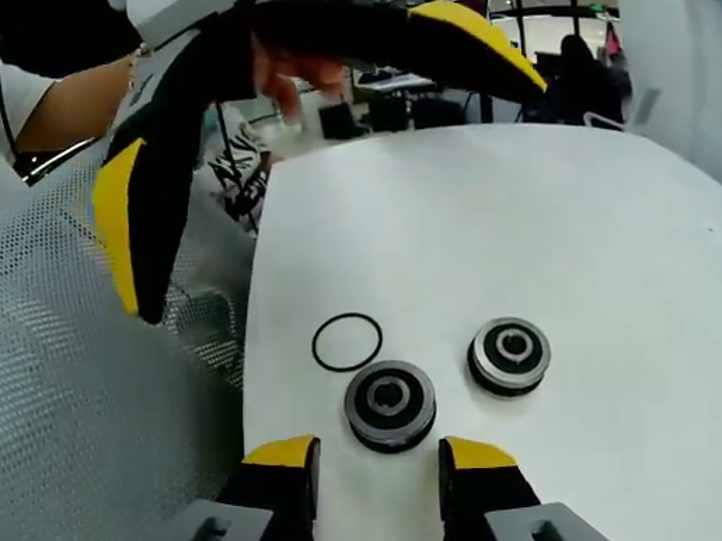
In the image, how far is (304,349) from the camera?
17.6 cm

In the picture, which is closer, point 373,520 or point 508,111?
point 373,520

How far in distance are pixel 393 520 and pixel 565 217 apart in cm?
28.9

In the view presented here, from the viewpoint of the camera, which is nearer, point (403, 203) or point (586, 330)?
point (586, 330)

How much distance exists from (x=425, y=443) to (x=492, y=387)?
0.043m

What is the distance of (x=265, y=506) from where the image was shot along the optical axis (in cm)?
5.8

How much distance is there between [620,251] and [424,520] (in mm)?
264

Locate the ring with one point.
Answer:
(346,342)

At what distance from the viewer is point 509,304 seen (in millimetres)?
174

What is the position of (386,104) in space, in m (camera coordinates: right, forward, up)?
(0.248, 2.882, 1.831)

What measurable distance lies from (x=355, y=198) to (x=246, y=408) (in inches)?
9.55

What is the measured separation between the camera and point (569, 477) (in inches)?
3.39

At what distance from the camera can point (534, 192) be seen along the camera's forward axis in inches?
11.22

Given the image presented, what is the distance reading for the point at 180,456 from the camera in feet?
0.392

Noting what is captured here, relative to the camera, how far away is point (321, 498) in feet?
0.348

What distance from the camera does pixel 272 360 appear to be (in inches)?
6.82

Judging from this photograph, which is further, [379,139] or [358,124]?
[358,124]

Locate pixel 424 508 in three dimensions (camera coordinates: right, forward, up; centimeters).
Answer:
(2.6, 9.6, -10.2)
